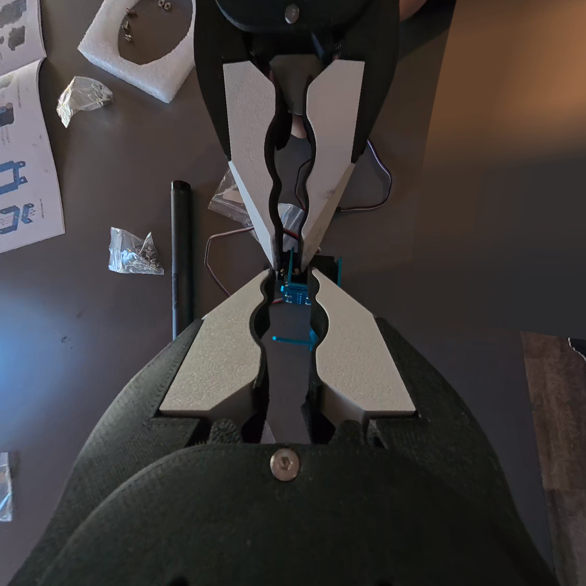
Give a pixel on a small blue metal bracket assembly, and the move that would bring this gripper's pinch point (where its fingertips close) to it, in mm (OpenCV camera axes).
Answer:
(296, 296), offset (3, 17, 6)

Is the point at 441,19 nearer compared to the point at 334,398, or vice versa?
the point at 334,398

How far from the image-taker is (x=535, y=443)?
167 mm

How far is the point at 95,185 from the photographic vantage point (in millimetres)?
250

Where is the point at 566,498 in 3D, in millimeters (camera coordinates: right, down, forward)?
(1123, 845, 1009)

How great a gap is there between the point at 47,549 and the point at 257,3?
18.0cm

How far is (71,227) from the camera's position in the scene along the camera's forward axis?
25.1cm

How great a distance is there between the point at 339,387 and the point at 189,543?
44 millimetres

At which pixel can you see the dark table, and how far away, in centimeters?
[95,349], 23.5 centimeters

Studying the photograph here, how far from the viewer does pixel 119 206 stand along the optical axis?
0.796 feet

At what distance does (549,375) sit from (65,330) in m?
1.581

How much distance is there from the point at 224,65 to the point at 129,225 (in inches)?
7.18

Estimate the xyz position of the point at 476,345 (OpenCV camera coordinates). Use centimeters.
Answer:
(13.3, 3.8, 17.8)

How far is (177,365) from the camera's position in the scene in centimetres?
7.6

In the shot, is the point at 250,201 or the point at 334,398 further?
the point at 250,201

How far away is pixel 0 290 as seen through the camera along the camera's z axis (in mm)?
262

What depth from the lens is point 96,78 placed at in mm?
259

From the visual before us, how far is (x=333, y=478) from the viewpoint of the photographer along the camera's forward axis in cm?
4.8

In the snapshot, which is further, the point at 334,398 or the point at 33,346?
the point at 33,346
